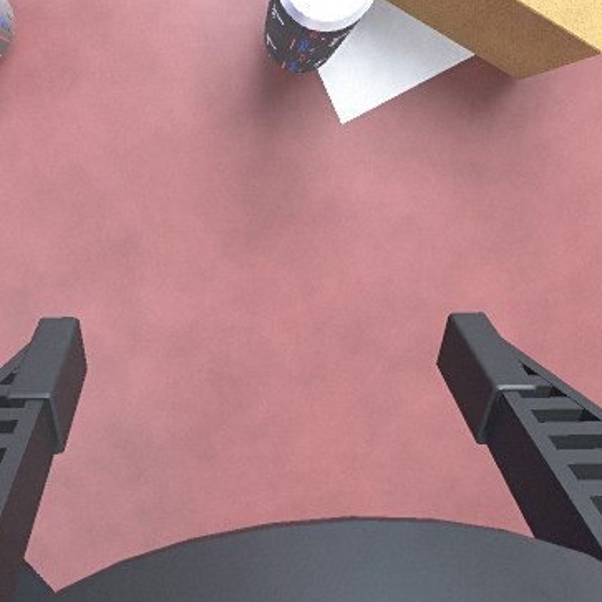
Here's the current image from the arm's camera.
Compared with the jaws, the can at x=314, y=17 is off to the right.
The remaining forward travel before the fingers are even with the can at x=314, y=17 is 8.7 inches.
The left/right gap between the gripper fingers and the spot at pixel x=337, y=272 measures 3.2 inches right.
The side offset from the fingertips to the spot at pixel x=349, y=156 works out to 3.5 inches right.
